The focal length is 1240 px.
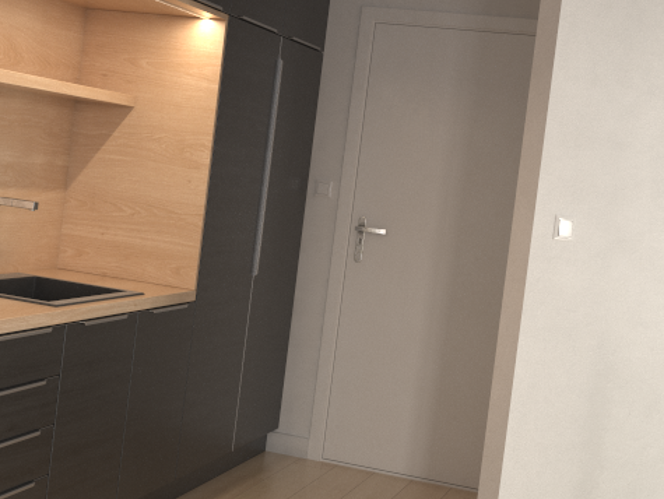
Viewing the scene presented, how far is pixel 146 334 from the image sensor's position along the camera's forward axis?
4.32 metres

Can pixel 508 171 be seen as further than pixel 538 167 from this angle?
Yes

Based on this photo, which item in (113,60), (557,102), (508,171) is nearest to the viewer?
(557,102)

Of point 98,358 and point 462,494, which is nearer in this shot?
point 98,358

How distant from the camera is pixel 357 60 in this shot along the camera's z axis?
5.73 meters

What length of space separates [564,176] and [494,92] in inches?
65.2

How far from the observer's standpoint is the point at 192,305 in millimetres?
4680

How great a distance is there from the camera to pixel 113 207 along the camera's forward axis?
4.78m

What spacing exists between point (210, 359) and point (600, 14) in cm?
204

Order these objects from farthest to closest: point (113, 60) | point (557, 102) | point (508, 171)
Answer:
point (508, 171) > point (113, 60) > point (557, 102)

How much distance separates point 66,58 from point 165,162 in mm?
553

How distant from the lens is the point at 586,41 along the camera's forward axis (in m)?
3.96

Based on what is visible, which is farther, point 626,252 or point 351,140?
point 351,140

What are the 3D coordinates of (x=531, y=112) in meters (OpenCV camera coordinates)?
(0.64, -0.44, 3.99)

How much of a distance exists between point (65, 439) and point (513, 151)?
8.44 feet

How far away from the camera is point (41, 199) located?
15.3 ft

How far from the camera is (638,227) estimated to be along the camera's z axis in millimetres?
4143

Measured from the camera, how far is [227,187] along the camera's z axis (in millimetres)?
4855

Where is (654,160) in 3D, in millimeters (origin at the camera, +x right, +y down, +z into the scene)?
(1070, -298, 4143)

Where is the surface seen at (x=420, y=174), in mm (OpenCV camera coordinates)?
(401, -346, 5670)

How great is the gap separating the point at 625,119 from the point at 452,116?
1619mm

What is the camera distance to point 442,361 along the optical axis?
223 inches

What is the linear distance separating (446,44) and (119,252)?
72.7 inches
